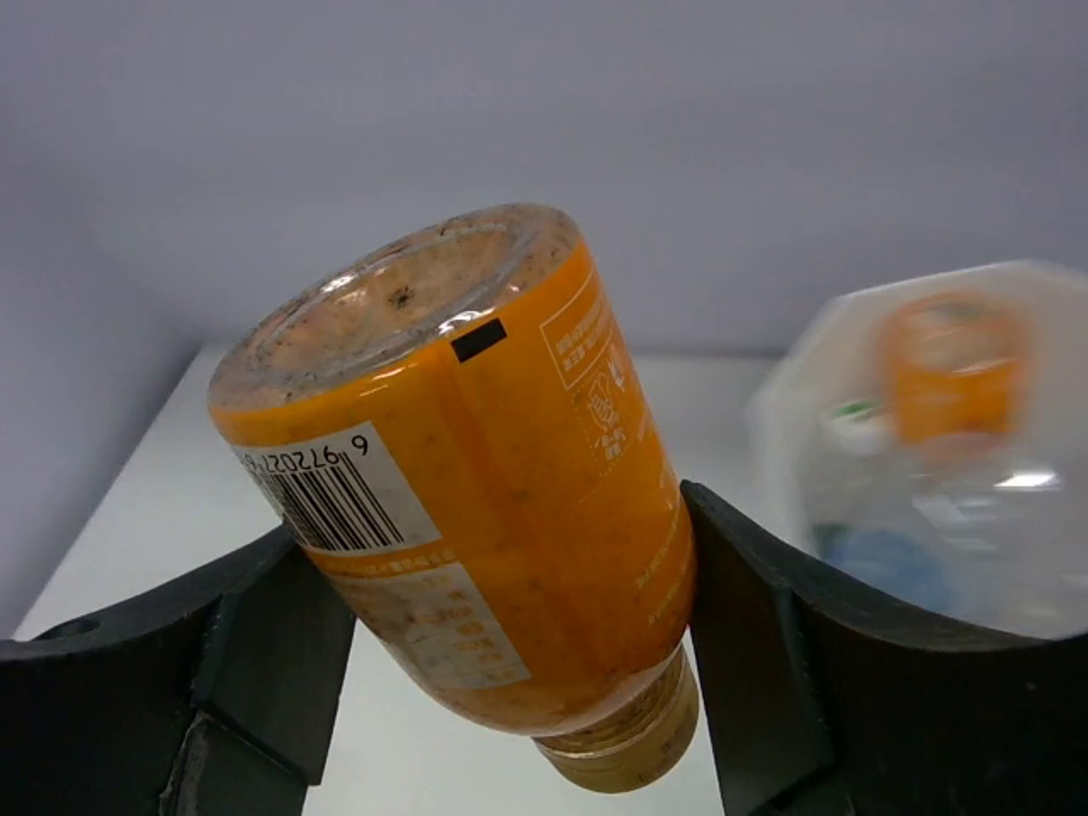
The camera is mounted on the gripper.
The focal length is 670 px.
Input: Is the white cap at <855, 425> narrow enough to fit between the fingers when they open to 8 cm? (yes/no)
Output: yes
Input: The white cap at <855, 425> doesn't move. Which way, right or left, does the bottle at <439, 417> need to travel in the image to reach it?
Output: right
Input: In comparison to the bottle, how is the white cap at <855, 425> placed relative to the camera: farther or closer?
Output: farther
